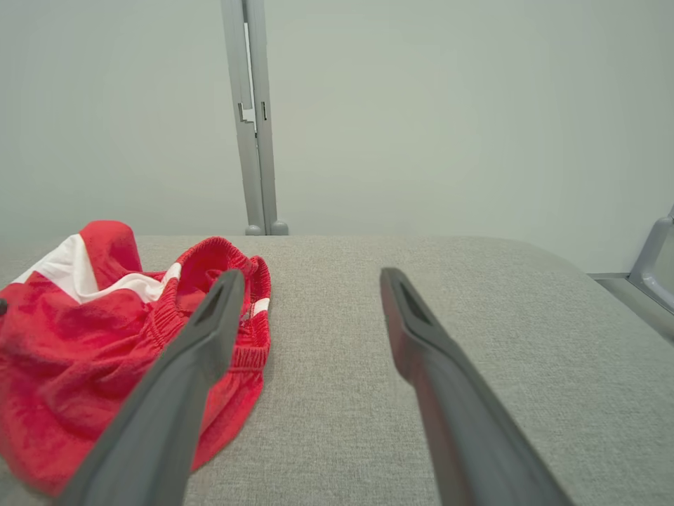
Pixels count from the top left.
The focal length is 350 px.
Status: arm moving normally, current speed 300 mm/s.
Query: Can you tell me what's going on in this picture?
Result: A crumpled red garment with white stripes lies on a grey fabric-covered surface to the left of two gripper fingers, with pale panels behind.
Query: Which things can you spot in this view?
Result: red and white garment, grey fabric surface, gripper fingers, pale panels, metal frame
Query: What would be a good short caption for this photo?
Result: Gripper beside a crumpled red garment
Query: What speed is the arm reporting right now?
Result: 300 mm/s
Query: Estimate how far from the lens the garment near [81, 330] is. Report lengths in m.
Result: 0.182
